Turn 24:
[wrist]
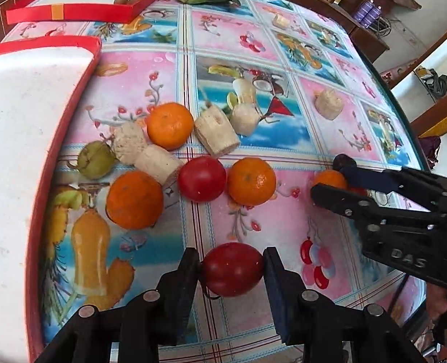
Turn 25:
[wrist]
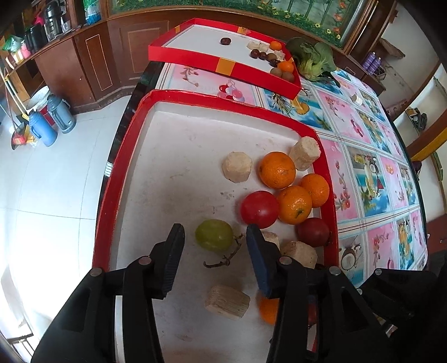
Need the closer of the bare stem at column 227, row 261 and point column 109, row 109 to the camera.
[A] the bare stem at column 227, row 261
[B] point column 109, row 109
[A] the bare stem at column 227, row 261
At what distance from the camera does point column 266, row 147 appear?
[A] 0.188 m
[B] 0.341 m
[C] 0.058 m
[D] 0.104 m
[A] 0.188 m
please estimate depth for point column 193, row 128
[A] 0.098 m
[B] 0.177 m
[B] 0.177 m
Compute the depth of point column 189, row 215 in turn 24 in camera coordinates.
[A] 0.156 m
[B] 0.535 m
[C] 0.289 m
[A] 0.156 m
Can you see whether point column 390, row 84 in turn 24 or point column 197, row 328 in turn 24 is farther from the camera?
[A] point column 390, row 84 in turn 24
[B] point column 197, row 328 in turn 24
[A] point column 390, row 84 in turn 24
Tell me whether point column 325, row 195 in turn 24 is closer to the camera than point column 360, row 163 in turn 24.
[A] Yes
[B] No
[A] Yes
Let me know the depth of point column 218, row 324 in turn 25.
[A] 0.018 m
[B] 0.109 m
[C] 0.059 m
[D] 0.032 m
[B] 0.109 m
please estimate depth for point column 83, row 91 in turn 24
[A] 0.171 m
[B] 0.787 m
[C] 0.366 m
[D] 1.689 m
[A] 0.171 m
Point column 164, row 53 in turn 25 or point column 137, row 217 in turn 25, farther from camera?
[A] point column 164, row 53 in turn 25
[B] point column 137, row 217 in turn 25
[A] point column 164, row 53 in turn 25
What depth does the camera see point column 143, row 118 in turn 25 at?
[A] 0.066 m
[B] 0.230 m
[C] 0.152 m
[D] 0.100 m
[C] 0.152 m
